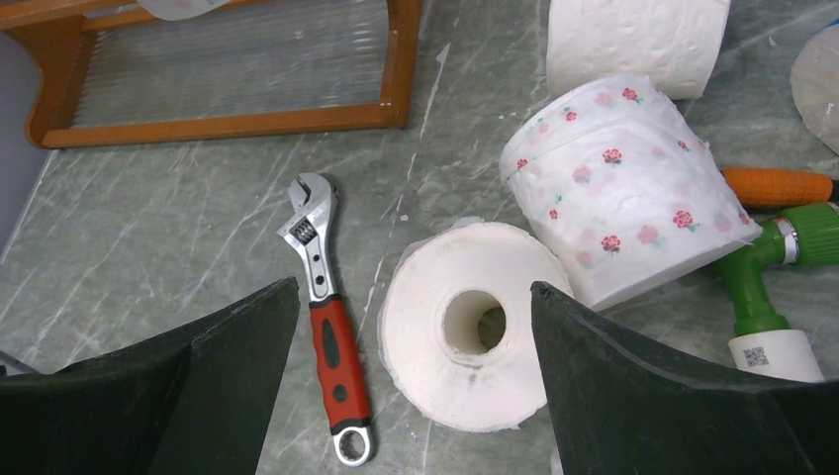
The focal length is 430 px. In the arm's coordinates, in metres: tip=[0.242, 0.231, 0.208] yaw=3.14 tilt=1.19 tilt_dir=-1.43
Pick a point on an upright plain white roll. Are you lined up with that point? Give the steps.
Upright plain white roll: pixel (465, 328)
Going straight down, the gripper lands at: (487, 323)
Gap right in the picture ≈ -0.011 m
Gap up in the picture ≈ -0.003 m
Picture right, in the arm's axes = (cos(yaw), sin(yaw)) = (cos(3.14), sin(3.14)) = (-1.000, 0.002)
Picture up, in the arm's axes = (-sin(yaw), cos(yaw)) = (-0.002, -1.000)
Move = gap right · picture right + gap up · picture up = -0.011 · (-1.000, 0.002) + (-0.003) · (-0.002, -1.000) = (0.011, 0.003) m
Target = tip + move = (0.242, 0.231) + (0.011, 0.003) = (0.253, 0.234) m
Distance to move = √(0.011² + 0.003²) = 0.011 m
Lined up (within 0.02 m)? 0.011 < 0.02, so yes
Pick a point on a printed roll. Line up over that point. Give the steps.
Printed roll: pixel (624, 189)
Going straight down, the gripper lands at: (487, 323)
Gap right in the picture ≈ 0.083 m
Gap up in the picture ≈ 0.064 m
Picture right, in the arm's axes = (cos(yaw), sin(yaw)) = (cos(3.14), sin(3.14)) = (-1.000, 0.002)
Picture up, in the arm's axes = (-sin(yaw), cos(yaw)) = (-0.002, -1.000)
Move = gap right · picture right + gap up · picture up = 0.083 · (-1.000, 0.002) + 0.064 · (-0.002, -1.000) = (-0.083, -0.064) m
Target = tip + move = (0.242, 0.231) + (-0.083, -0.064) = (0.159, 0.167) m
Distance to move = √((-0.083)² + (-0.064)²) = 0.105 m
Lined up before moving (within 0.02 m)? 0.105 ≥ 0.02, so no
